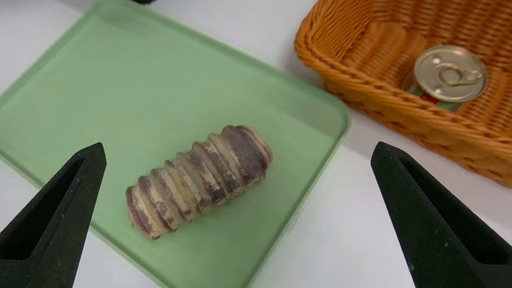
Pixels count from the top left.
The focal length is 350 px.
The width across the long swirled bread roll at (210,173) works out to 62 mm.
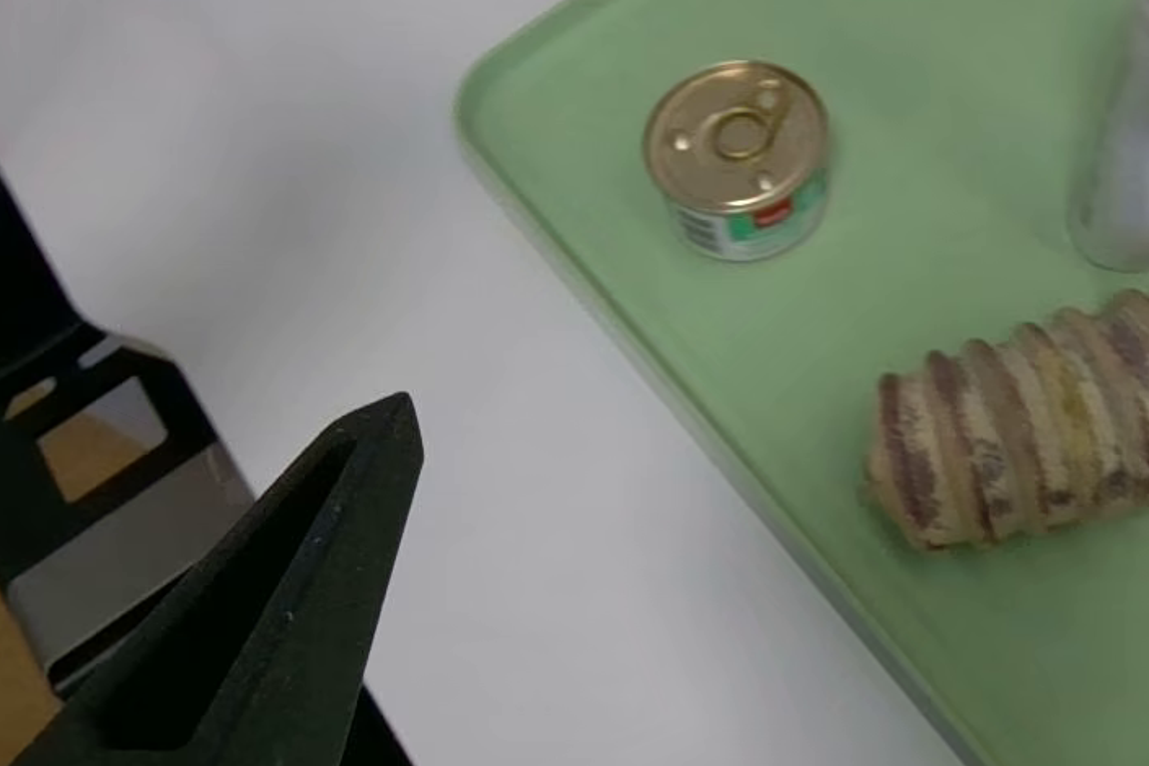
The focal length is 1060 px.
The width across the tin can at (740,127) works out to 64 mm.
